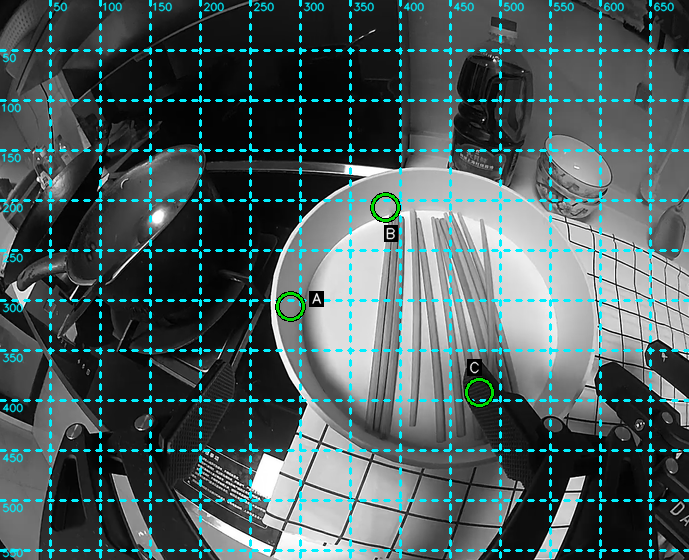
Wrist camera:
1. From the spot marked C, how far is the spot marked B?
approximately 26.2 centimetres
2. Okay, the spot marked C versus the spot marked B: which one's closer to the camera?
the spot marked C
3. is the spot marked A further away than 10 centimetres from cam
yes
